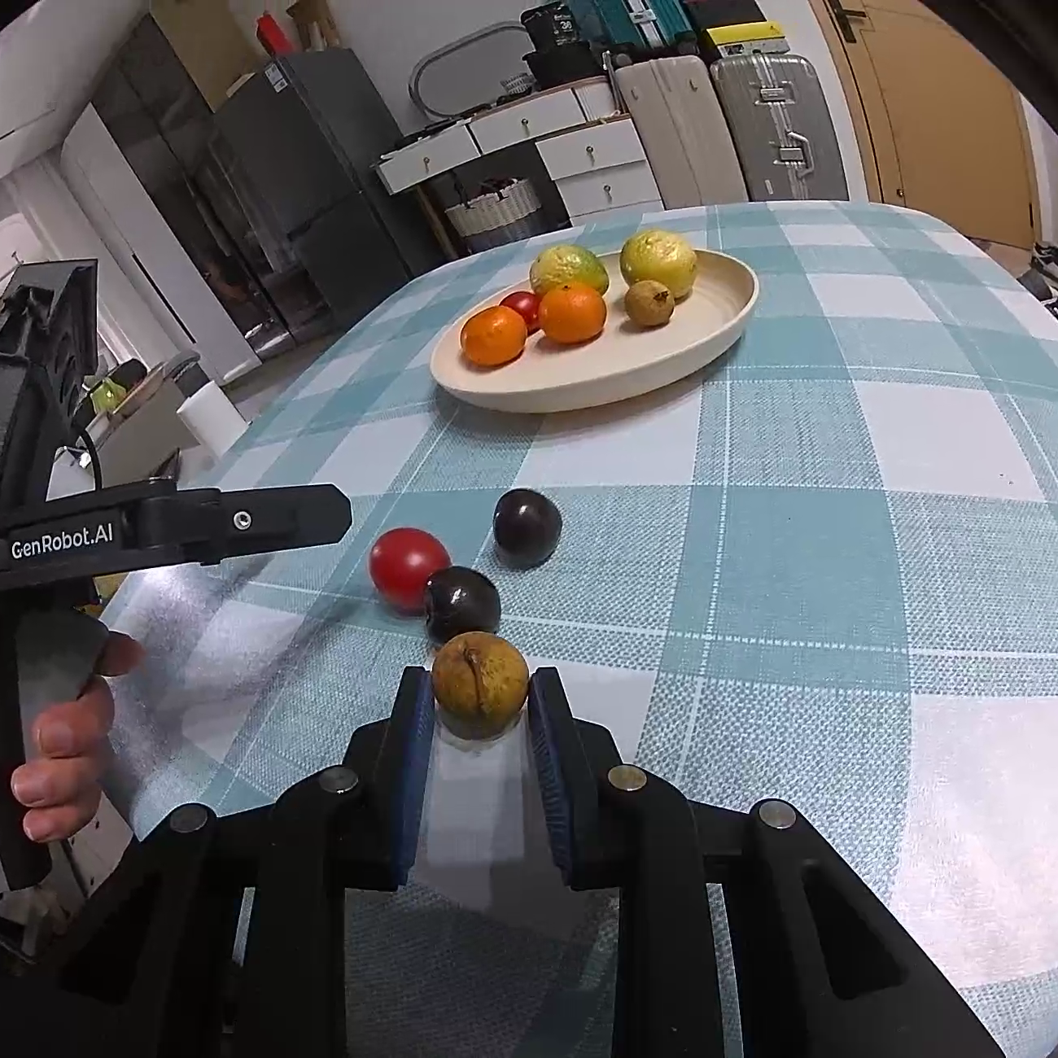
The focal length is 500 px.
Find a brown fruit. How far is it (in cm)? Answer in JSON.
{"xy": [480, 684], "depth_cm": 12.3}
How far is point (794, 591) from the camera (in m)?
0.137
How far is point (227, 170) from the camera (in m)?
1.861
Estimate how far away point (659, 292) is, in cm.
25.2
